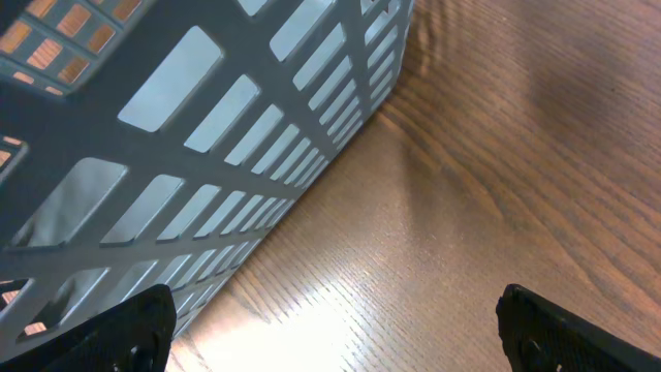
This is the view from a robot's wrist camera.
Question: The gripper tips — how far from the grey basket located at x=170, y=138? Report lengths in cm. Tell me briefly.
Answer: 6.1 cm away.

